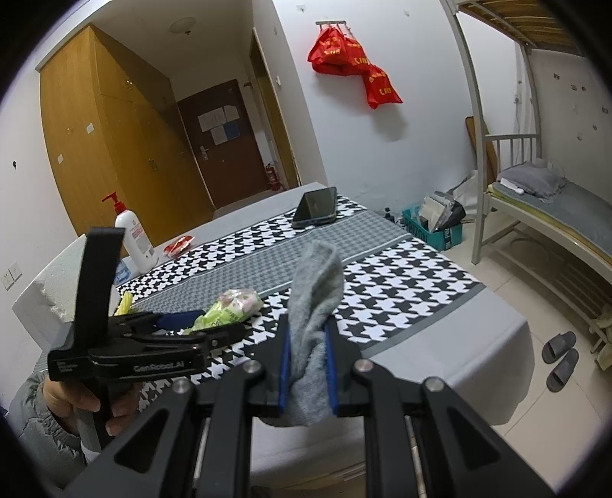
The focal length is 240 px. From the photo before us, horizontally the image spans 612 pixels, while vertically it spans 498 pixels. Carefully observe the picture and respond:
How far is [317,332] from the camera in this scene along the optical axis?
4.12 inches

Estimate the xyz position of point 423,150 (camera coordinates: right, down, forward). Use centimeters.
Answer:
(84.6, -79.7, 141.2)

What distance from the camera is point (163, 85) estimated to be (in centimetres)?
216.4

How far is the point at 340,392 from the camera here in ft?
0.23

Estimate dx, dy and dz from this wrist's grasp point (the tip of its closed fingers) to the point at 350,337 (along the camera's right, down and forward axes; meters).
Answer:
(0.036, 0.029, 0.061)

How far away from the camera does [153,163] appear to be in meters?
1.70

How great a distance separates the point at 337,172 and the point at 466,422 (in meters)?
1.45

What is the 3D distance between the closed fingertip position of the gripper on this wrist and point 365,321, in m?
0.09

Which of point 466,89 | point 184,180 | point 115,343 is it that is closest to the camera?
point 115,343

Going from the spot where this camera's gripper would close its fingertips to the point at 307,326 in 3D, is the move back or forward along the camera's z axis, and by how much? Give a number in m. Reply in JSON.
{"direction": "back", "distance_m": 0.024}

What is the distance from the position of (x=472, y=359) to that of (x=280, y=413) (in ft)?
0.50

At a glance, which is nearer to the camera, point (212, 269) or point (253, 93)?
point (212, 269)

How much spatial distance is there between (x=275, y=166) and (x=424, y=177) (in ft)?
8.18

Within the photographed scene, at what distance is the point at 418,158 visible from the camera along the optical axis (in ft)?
4.69

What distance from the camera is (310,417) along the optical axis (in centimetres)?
8.9

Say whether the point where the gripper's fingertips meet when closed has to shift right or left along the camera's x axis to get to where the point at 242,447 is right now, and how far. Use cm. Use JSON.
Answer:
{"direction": "left", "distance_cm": 1.8}

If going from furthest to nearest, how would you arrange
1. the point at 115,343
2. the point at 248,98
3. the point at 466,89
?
the point at 248,98
the point at 466,89
the point at 115,343

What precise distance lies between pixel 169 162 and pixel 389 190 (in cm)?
225.2

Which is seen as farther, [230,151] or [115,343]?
[230,151]

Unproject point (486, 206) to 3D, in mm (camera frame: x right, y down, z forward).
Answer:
(959, -291, 954)

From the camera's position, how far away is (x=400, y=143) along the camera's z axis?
1.35 metres

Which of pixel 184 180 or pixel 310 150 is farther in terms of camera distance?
pixel 184 180

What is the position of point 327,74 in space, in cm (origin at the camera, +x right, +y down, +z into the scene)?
(12.1, -108.4, 104.4)

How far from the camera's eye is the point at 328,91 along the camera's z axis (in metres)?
1.10

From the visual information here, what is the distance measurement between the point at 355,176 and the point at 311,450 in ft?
4.85

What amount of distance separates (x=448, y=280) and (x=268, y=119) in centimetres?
284.6

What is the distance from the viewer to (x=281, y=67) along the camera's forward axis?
1.21 m
